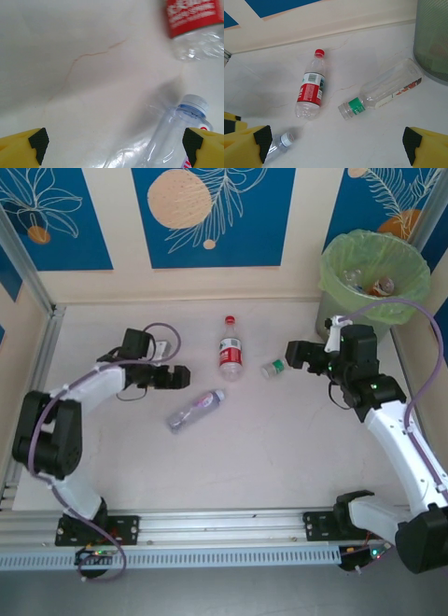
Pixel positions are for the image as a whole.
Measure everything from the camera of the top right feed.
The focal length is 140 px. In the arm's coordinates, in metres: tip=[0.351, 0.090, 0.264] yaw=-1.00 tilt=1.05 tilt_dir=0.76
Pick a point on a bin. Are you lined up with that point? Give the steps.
Bin: pixel (434, 42)
Spot straight below the gripper: (373, 157)
Error right in the image ≈ 0.149 m
Error up in the image ≈ 0.181 m
Image right, in the arm's axes = (cos(yaw), sin(yaw)) = (cos(-1.00), sin(-1.00)) = (0.540, -0.841)
Image up, in the arm's axes = (-sin(yaw), cos(yaw)) = (0.841, 0.540)
Move = error right × image right + error up × image up = 0.149 × (0.540, -0.841) + 0.181 × (0.841, 0.540) = (0.233, -0.028) m
New position = tip + move = (0.351, 0.090) + (0.233, -0.028) = (0.584, 0.062) m
Distance to move = √(0.233² + (-0.028)²) = 0.235 m
Lined up (within 0.02 m)? 0.235 ≥ 0.02, so no
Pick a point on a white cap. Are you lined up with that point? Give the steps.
White cap: pixel (284, 140)
Spot straight below the gripper: (373, 157)
Error right in the image ≈ -0.217 m
Error up in the image ≈ 0.040 m
Image right, in the arm's axes = (cos(yaw), sin(yaw)) = (cos(-1.00), sin(-1.00)) = (0.540, -0.841)
Image up, in the arm's axes = (-sin(yaw), cos(yaw)) = (0.841, 0.540)
Move = error right × image right + error up × image up = -0.217 × (0.540, -0.841) + 0.040 × (0.841, 0.540) = (-0.084, 0.204) m
New position = tip + move = (0.351, 0.090) + (-0.084, 0.204) = (0.267, 0.294) m
Distance to move = √((-0.084)² + 0.204²) = 0.221 m
Lined up (within 0.02 m)? 0.221 ≥ 0.02, so no
